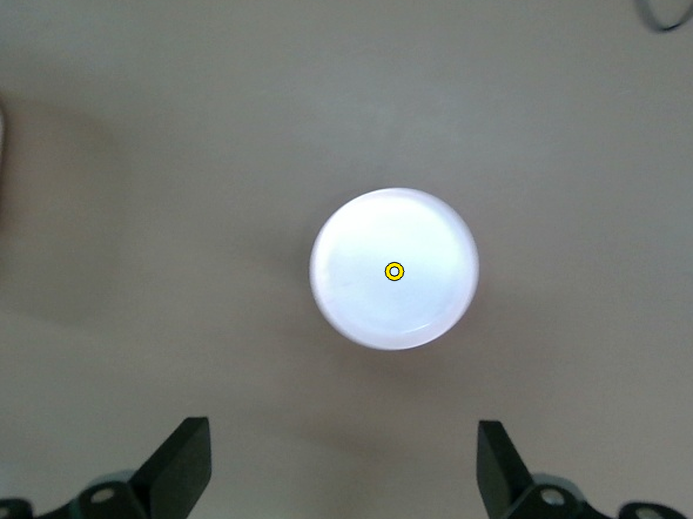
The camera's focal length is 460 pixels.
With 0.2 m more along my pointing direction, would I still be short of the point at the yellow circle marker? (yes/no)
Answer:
yes
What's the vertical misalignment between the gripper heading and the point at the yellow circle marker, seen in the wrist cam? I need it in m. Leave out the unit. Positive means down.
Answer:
-0.011
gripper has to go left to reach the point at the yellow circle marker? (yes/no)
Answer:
no
